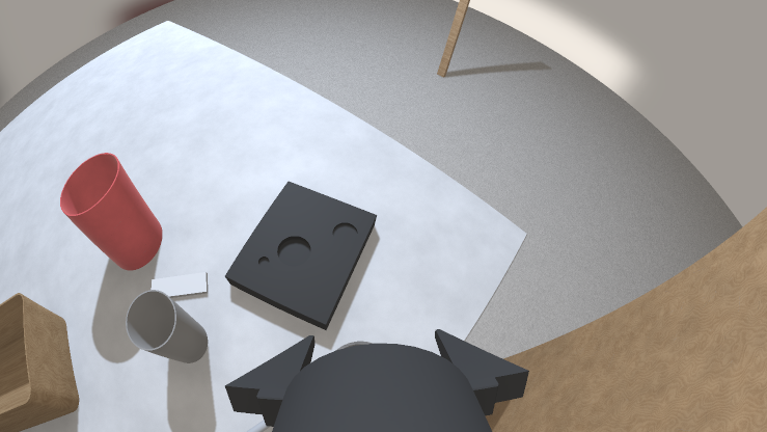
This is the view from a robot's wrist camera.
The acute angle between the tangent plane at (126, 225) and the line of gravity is 0 deg.
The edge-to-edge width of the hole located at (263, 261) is 1.3 centimetres.
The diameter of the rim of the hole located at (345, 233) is 3.0 centimetres.
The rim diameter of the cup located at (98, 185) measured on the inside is 8.4 centimetres.
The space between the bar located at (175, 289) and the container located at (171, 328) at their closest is 3.1 centimetres.
